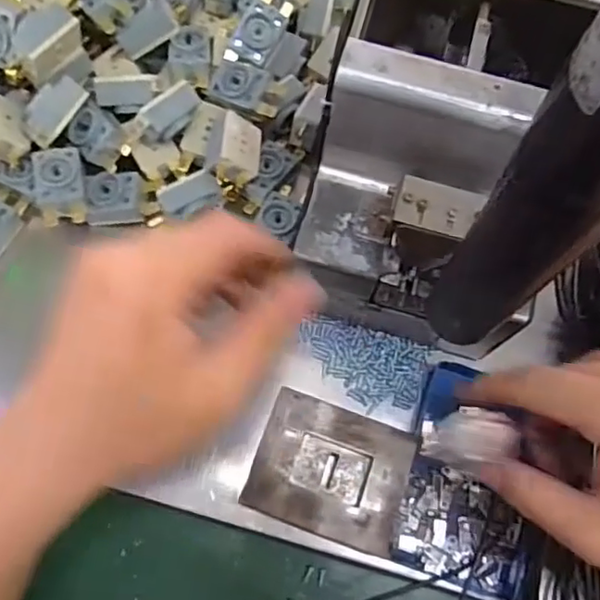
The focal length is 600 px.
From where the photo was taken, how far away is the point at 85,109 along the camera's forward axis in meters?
0.372

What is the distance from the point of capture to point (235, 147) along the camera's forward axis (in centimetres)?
36.5

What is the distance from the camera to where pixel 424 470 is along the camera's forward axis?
33.9 centimetres

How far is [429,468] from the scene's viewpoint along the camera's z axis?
1.111 feet

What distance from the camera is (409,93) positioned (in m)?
0.260

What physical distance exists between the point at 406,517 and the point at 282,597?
0.083 m

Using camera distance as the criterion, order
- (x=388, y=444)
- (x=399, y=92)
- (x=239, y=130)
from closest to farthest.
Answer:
(x=399, y=92) < (x=388, y=444) < (x=239, y=130)

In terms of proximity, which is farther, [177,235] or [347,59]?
[347,59]

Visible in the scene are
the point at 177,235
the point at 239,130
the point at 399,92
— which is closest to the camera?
the point at 177,235

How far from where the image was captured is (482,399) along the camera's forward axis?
0.277 metres

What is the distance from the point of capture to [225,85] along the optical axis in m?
0.380

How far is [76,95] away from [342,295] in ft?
0.658

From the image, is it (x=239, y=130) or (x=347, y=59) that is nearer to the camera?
(x=347, y=59)

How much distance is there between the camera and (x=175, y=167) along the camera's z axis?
1.282ft

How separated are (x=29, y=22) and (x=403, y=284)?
267 millimetres

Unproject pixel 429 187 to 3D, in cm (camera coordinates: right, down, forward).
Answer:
(6.1, -5.3, 28.3)

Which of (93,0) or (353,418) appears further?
(93,0)

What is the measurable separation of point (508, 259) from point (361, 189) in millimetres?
120

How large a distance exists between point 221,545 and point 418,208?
217 mm

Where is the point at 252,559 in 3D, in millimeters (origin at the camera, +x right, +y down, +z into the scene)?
(-27, 147, 342)

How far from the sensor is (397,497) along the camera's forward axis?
0.312 metres

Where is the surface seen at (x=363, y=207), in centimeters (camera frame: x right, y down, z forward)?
(3.2, -4.7, 31.0)

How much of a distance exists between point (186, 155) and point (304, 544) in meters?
0.250
